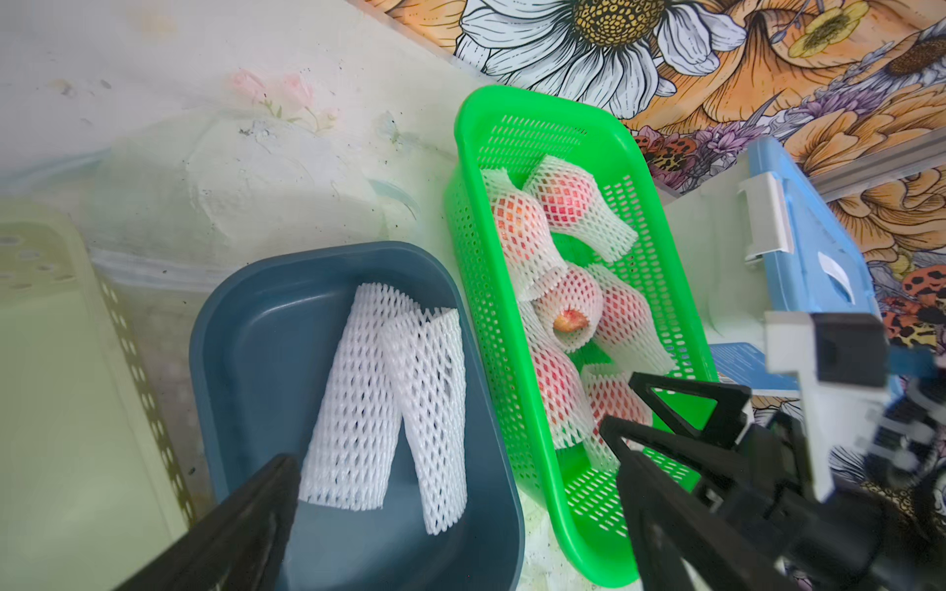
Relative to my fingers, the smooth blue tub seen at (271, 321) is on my left.
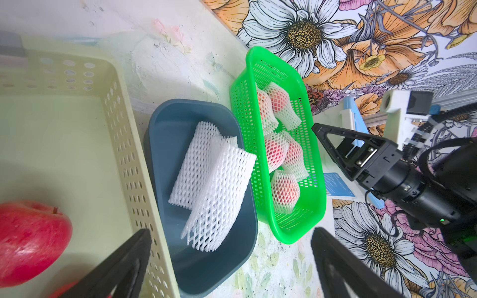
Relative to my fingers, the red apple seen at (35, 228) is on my left.
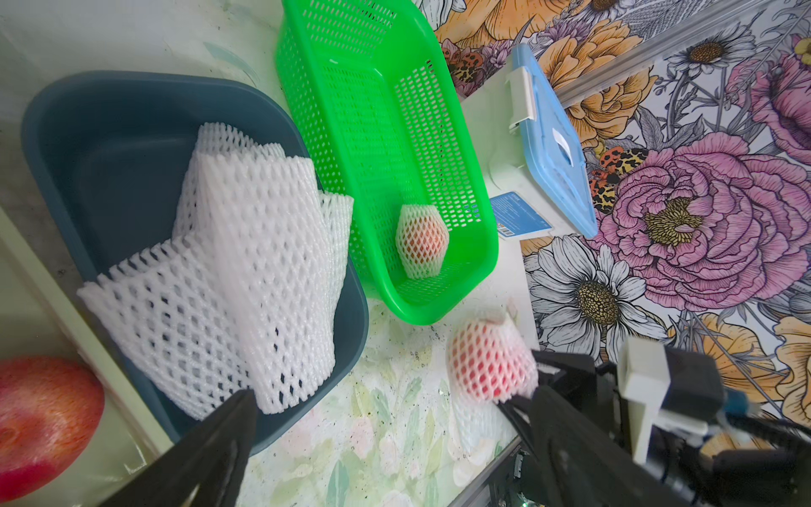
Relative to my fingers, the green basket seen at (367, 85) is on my left.
